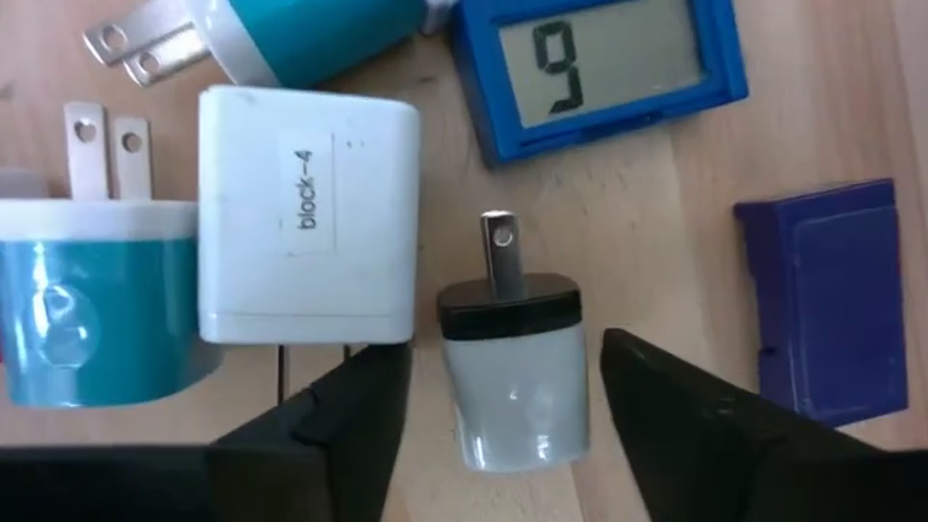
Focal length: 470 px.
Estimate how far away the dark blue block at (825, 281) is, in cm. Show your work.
Real size ≈ 6.1 cm
Edges: (813, 193), (846, 424)
Size in the image = √((846 - 813)² + (424 - 193)²) = 233 px
Depth = focal length · real size / size in the image = 470 · 6.1 / 233 = 12.3 cm
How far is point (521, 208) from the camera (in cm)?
11.3
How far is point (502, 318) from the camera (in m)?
0.087
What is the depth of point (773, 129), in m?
0.125
